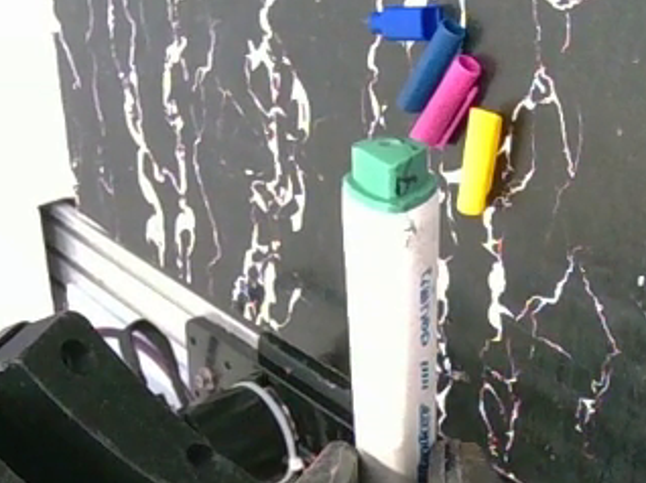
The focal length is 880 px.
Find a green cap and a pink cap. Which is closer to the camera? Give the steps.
Green cap: at (393, 185), depth ≈ 11.5 cm
Pink cap: at (454, 96), depth ≈ 34.2 cm
Comparison: 11.5 < 34.2
Closer: green cap
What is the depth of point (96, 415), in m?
0.167
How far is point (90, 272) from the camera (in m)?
0.677
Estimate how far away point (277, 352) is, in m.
0.515
